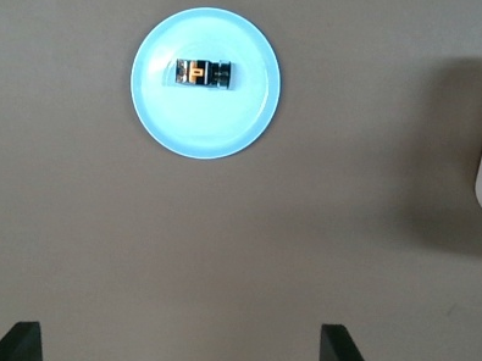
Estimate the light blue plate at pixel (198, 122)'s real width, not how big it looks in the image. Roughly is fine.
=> Around 186 mm
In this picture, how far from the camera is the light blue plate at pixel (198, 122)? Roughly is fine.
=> Around 605 mm
